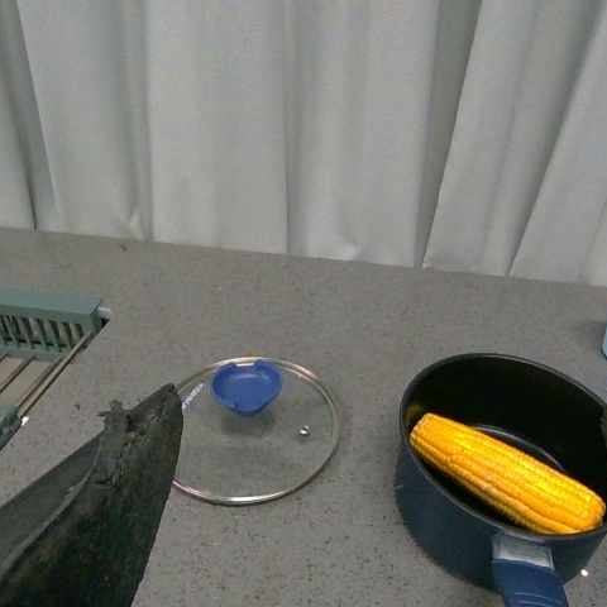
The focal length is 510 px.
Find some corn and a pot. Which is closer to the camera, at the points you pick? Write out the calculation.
Corn: at (543, 500), depth ≈ 33.5 cm
Pot: at (521, 401), depth ≈ 44.1 cm
Comparison: 33.5 < 44.1
Answer: corn
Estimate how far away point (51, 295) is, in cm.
61.9
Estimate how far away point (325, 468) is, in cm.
42.8
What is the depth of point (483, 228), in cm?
69.1
